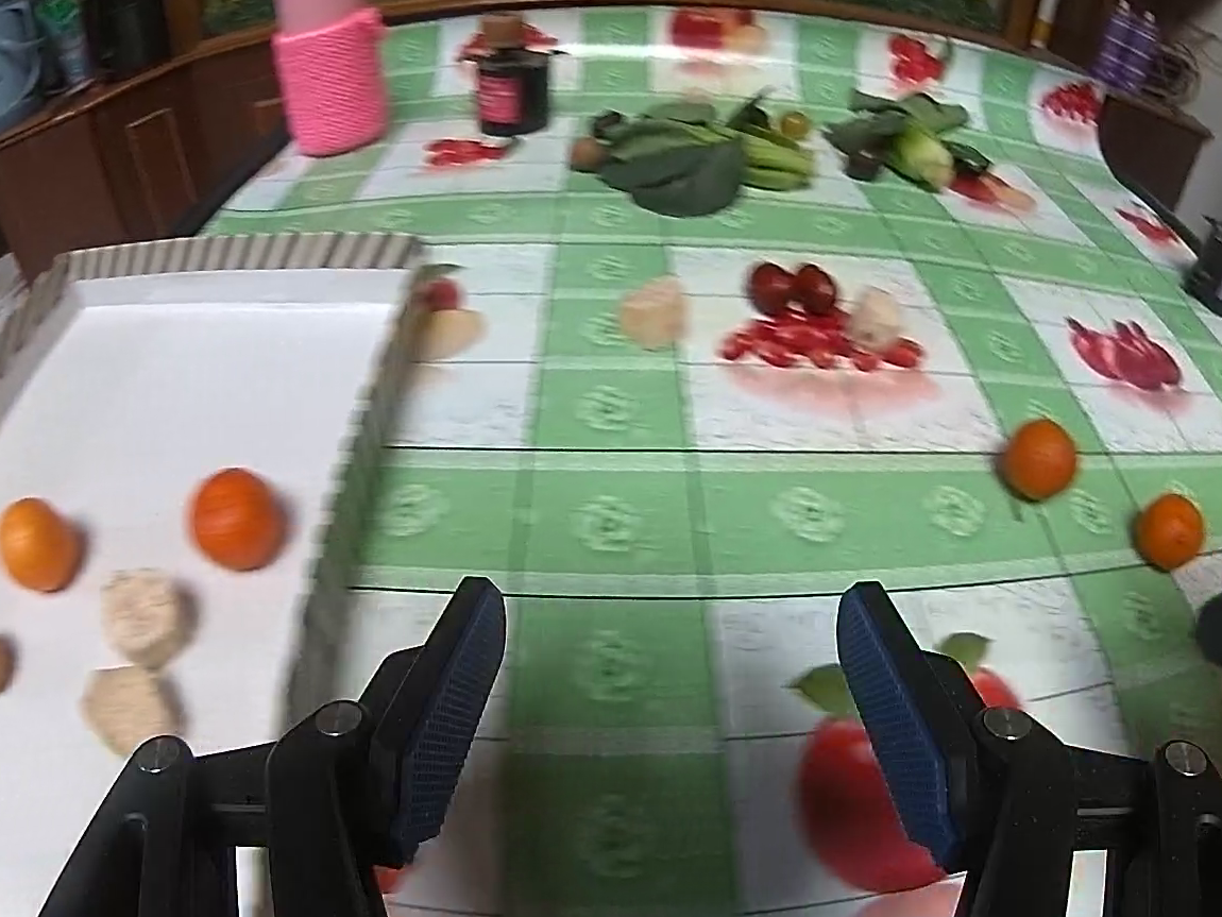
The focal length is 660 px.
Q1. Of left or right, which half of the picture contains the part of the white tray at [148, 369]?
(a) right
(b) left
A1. b

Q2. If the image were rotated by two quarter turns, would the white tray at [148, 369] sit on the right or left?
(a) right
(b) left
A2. a

